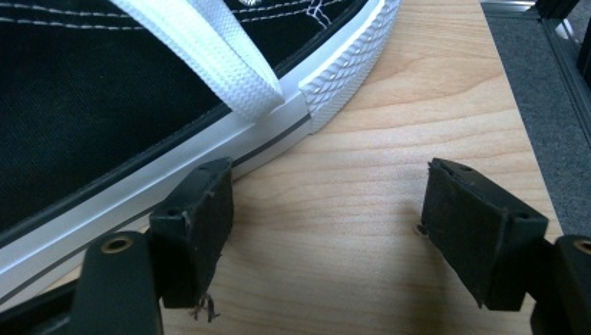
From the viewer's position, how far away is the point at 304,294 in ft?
0.313

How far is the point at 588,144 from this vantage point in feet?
2.607

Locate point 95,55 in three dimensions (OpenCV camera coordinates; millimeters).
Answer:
(-48, -27, 75)

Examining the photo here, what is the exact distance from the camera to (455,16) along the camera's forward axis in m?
0.156

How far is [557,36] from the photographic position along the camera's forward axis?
98.3cm

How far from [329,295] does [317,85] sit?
2.61 inches

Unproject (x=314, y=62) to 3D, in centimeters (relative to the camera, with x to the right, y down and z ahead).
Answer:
(0.6, -3.3, 9.9)

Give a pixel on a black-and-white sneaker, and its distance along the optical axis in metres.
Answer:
[102, 86], 0.077 metres

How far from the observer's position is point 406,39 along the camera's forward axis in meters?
0.148

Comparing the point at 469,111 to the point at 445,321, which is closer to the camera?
the point at 445,321

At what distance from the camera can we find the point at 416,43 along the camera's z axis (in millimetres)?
147

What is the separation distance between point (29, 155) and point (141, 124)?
2.5 cm

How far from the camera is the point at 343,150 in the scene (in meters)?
0.119

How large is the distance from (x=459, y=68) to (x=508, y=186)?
59 millimetres

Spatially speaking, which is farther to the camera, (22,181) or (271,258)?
(271,258)

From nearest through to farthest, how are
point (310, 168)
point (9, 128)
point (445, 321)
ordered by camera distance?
point (9, 128) < point (445, 321) < point (310, 168)

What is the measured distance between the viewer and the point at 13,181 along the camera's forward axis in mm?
72

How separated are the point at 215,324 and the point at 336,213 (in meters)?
0.051
